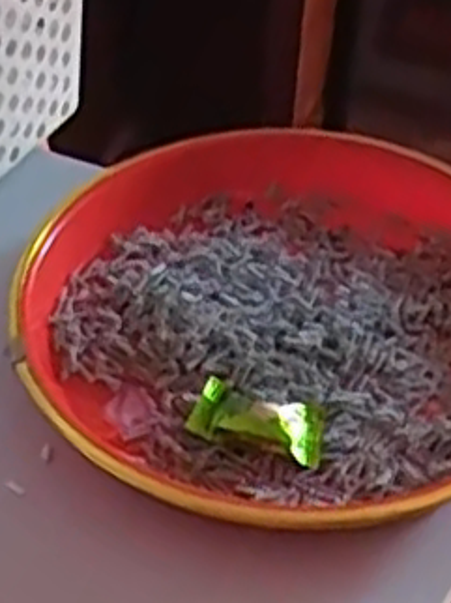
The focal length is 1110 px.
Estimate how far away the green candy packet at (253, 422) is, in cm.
42.1
